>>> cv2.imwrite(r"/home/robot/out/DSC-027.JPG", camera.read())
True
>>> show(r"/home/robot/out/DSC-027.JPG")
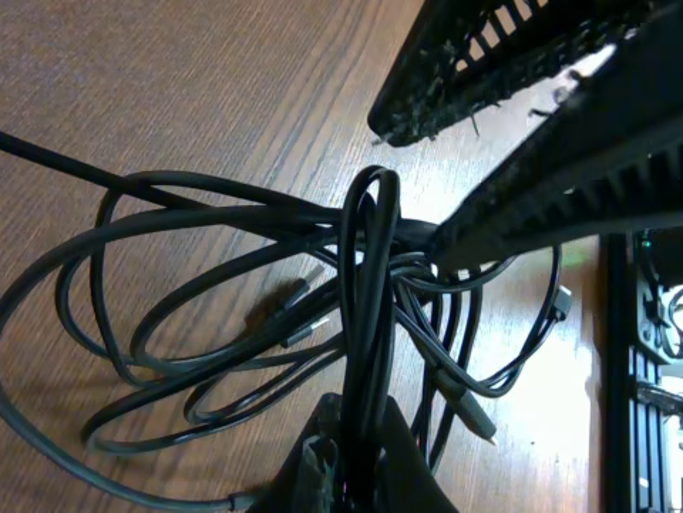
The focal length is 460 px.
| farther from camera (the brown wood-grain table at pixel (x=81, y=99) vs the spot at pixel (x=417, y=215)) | The spot at pixel (x=417, y=215) |
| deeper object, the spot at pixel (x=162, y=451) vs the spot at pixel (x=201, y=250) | The spot at pixel (x=201, y=250) |
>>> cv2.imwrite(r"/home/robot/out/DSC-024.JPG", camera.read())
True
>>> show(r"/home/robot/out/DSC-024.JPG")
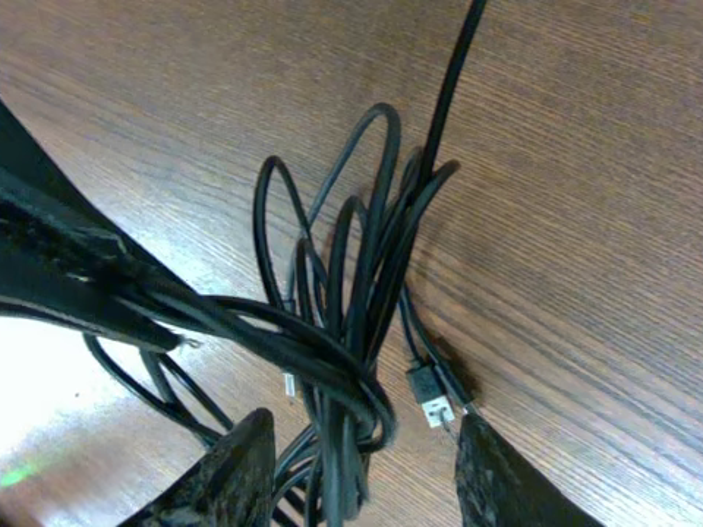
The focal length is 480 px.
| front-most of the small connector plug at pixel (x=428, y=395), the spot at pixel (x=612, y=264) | The spot at pixel (x=612, y=264) |
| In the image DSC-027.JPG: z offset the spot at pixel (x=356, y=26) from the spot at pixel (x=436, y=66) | 20.9 centimeters |
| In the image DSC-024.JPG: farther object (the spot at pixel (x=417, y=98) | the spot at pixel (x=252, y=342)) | The spot at pixel (x=417, y=98) |
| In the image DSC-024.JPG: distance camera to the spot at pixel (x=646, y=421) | 19.2 centimeters |
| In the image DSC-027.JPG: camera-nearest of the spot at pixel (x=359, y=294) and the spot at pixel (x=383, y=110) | The spot at pixel (x=359, y=294) |
